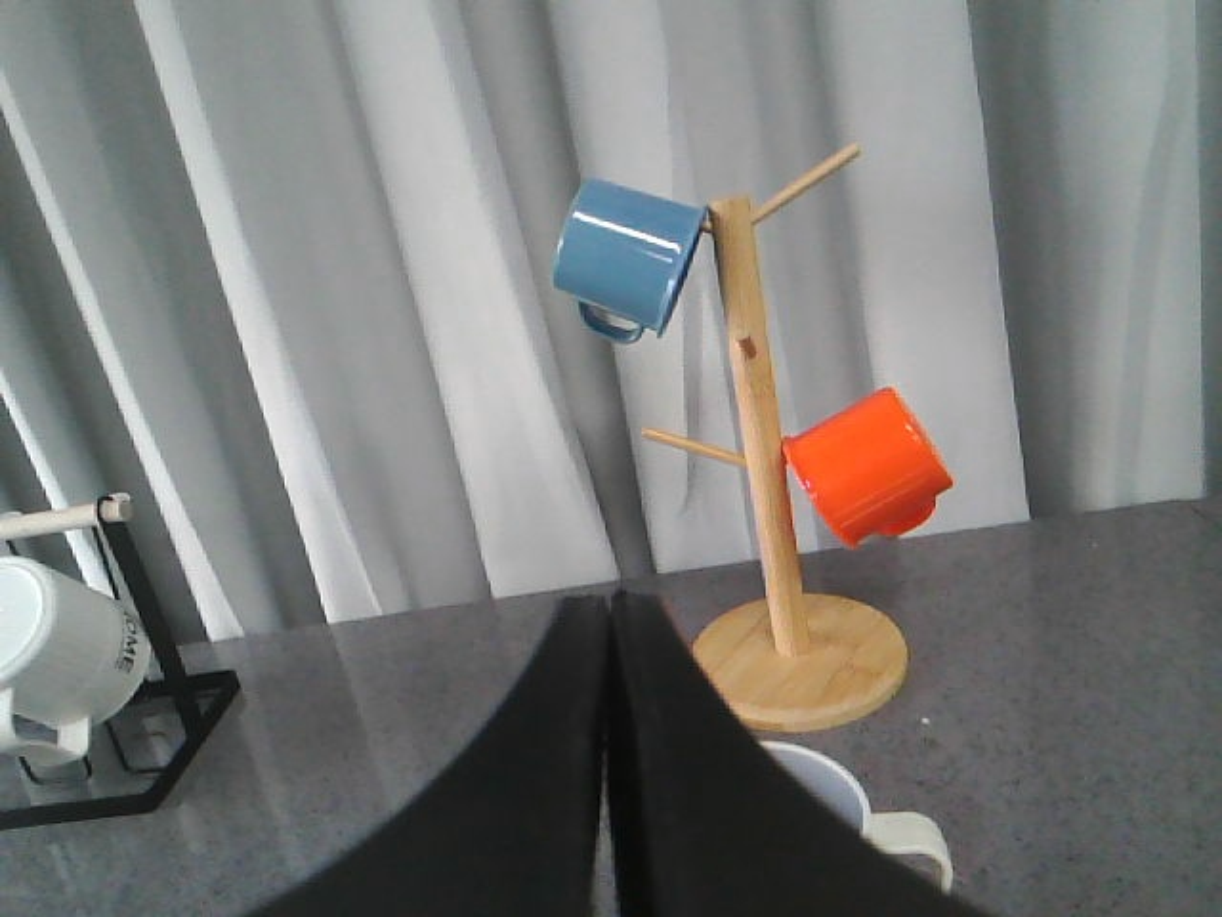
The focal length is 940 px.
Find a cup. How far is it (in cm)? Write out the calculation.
Pixel: (625, 249)
Endpoints: (558, 244), (682, 281)
Span in the image = √((682 - 558)² + (281 - 244)²) = 129 px
Physical span ≈ 6.8 cm
Depth = focal length × physical span / span in the image = 940 × 6.8 / 129 = 49.6 cm
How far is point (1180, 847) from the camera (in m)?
0.408
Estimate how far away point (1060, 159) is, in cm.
61.2
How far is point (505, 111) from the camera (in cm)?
63.5
